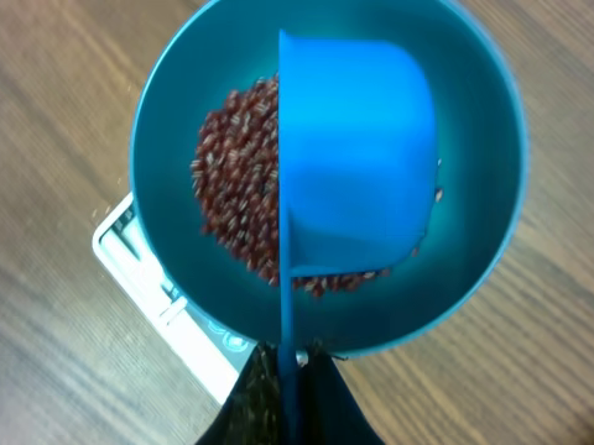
Where along the depth axis is point (1,309), counting from the camera?
About 29.9cm
Give me the depth of point (30,84).
About 29.7cm
i need the depth for point (210,234)
About 21.9cm
Need the closer of point (514,308) and point (235,252) to the camera.
Point (235,252)
